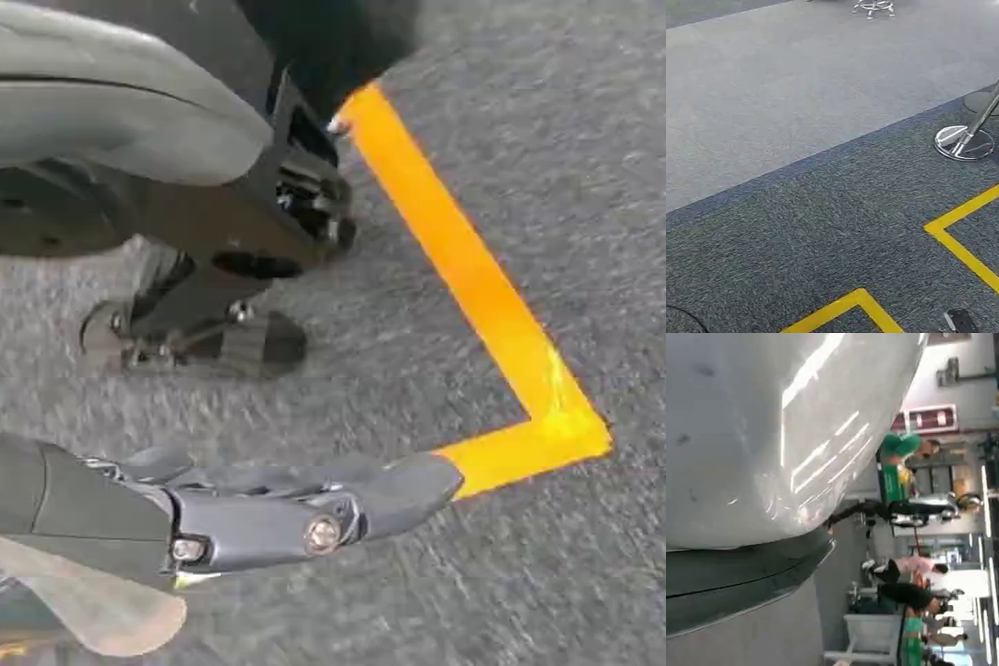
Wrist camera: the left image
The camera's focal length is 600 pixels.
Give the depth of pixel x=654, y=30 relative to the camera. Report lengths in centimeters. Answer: 33.2 cm
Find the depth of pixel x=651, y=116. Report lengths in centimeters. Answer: 32.2 cm
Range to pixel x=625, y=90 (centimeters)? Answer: 32.5 cm
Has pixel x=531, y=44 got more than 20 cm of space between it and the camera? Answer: yes
